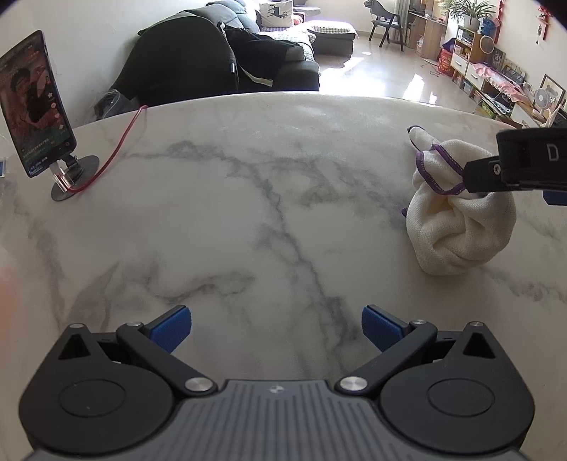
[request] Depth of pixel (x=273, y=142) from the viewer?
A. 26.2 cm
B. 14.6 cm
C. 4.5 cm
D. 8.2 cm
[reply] A.
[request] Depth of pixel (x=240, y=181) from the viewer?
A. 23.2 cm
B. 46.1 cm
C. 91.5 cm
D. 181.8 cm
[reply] A.
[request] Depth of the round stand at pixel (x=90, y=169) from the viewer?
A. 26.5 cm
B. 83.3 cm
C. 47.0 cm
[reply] A.
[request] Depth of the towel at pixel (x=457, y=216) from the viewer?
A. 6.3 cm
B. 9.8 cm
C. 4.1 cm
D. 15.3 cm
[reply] D.
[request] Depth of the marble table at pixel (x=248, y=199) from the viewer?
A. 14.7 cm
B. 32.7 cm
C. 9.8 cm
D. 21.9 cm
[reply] D.
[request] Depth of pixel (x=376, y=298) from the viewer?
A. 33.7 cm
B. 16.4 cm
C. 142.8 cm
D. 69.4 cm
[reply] B.
